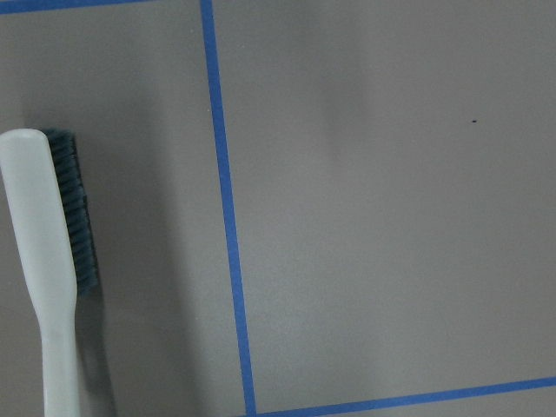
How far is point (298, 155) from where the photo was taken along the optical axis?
361mm

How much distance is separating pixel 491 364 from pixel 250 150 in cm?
31.6

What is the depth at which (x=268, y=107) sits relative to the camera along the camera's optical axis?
354mm

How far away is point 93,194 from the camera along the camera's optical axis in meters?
0.36

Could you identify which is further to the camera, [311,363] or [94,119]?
[311,363]

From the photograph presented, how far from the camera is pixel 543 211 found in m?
0.38

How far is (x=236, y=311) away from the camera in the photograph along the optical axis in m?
0.38

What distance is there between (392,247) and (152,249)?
222 mm

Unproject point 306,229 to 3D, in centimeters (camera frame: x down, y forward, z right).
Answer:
(2.1, 37.1, 2.5)

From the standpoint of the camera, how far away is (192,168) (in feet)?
1.18

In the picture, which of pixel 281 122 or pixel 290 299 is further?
pixel 290 299

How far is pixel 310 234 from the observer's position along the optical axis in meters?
0.37

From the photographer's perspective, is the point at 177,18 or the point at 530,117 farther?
the point at 530,117

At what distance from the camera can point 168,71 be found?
346mm

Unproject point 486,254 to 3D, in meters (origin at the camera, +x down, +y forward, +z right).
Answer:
(0.045, 0.382, 0.197)

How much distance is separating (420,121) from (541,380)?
291 millimetres

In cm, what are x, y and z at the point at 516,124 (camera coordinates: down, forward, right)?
(-7.6, 36.7, 21.7)

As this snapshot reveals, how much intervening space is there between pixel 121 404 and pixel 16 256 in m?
0.17

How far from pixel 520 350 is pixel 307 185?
0.887 feet

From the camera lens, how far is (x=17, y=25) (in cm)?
33.5

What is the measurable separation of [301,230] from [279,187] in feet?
0.15
